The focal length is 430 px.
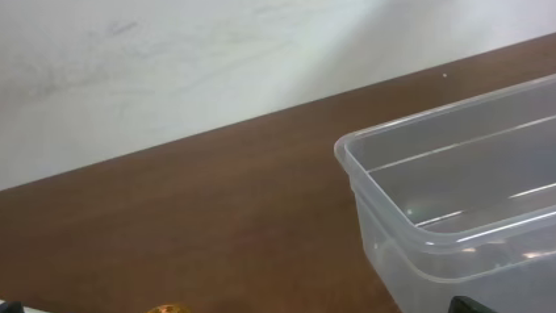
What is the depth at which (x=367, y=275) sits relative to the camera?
0.336 meters

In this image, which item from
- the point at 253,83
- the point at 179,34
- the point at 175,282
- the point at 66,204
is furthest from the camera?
the point at 253,83

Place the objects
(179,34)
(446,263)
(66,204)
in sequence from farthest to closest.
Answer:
(179,34)
(66,204)
(446,263)

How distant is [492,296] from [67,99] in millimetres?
535

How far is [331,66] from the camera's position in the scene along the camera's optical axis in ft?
2.084

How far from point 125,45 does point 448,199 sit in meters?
0.429

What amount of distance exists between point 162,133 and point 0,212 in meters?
0.239

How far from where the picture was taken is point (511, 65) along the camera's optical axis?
24.72 inches

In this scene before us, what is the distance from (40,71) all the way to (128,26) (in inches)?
5.12

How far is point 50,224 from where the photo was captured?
18.93 inches

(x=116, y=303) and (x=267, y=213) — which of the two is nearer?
(x=116, y=303)

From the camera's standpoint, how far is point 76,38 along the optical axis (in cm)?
53.1

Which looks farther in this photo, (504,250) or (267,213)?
(267,213)

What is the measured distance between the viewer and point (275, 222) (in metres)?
0.412

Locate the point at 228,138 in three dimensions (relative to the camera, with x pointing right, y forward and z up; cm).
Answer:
(-7.1, 59.4, 2.4)

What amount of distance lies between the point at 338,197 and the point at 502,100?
16.6 cm

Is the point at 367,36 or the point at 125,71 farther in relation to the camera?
the point at 367,36

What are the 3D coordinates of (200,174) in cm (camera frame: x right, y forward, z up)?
(-9.6, 51.8, -2.2)

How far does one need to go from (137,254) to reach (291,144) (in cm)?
23.4

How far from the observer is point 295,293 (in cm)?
33.1

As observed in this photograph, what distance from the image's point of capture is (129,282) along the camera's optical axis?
1.228 feet

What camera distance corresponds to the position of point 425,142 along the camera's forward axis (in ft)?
1.085

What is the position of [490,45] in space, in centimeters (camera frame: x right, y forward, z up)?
(32.4, 68.6, 17.0)
